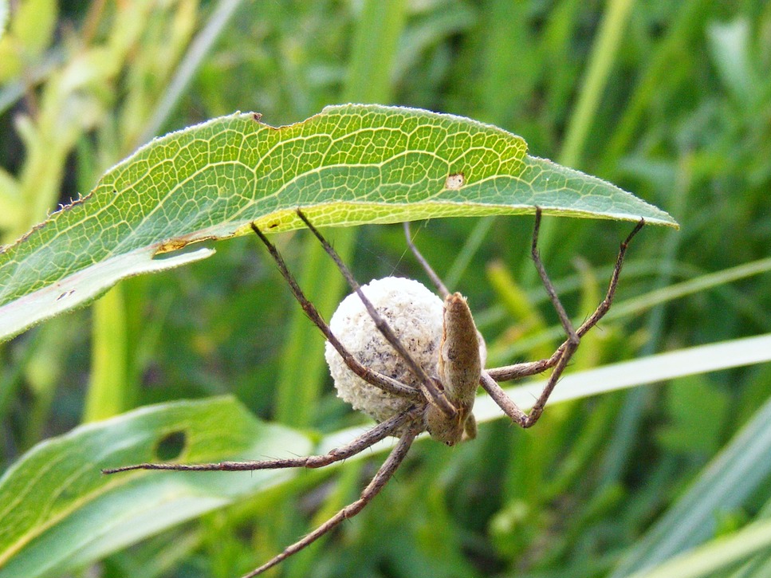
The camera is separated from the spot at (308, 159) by 5.8cm.
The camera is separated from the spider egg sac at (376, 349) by 7.6cm.
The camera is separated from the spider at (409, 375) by 7.7cm.
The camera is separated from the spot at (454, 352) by 7.3cm.
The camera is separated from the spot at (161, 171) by 5.8cm.
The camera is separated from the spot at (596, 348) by 10.3cm.
